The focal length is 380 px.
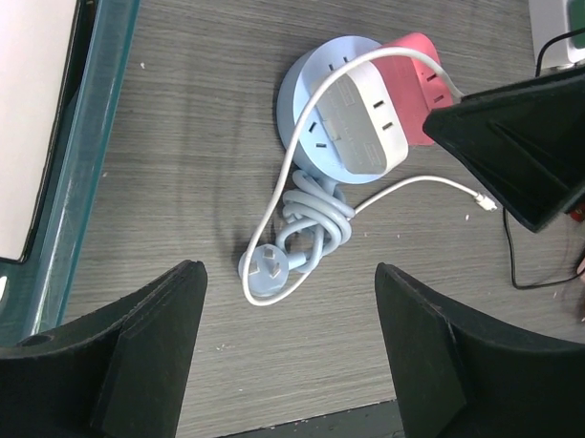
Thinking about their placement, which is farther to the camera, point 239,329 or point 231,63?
point 239,329

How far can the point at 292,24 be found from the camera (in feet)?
0.862

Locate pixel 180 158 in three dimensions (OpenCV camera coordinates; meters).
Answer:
(-0.076, -0.041, 0.255)

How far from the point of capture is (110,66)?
15.9 cm

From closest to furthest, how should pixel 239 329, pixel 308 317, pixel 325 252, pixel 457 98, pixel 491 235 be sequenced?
pixel 457 98
pixel 325 252
pixel 239 329
pixel 308 317
pixel 491 235

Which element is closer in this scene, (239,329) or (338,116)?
(338,116)

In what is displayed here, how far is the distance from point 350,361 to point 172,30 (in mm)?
302

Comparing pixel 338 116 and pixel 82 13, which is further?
pixel 338 116

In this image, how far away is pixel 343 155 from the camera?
0.244 m

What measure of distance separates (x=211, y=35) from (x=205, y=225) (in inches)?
5.02

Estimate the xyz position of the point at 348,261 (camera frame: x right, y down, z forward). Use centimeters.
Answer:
(4.8, 3.7, 32.1)

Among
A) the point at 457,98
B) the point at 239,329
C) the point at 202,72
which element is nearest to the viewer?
the point at 457,98

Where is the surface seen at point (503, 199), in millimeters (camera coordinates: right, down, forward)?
(99, -9, 174)

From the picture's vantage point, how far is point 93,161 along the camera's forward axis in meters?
0.164

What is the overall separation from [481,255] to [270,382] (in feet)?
0.795

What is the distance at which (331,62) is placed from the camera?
247 mm

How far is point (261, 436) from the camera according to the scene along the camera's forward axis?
0.326 meters

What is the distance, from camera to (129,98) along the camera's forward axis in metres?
0.236

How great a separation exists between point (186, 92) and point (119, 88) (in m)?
0.088

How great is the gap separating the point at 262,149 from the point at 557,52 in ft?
0.921

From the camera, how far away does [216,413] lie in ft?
1.003

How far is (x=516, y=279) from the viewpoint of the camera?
404 mm

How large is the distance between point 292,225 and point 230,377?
0.139 meters
